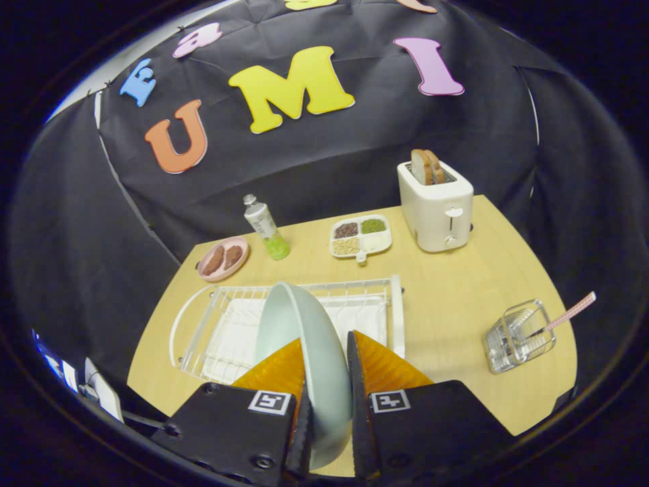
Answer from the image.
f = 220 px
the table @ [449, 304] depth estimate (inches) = 14.0
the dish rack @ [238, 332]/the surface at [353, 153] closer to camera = dish rack @ [238, 332]
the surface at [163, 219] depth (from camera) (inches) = 32.2
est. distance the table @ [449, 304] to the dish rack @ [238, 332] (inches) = 17.6
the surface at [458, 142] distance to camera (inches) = 22.7
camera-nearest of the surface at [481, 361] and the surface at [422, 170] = surface at [481, 361]
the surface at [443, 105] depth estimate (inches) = 19.2
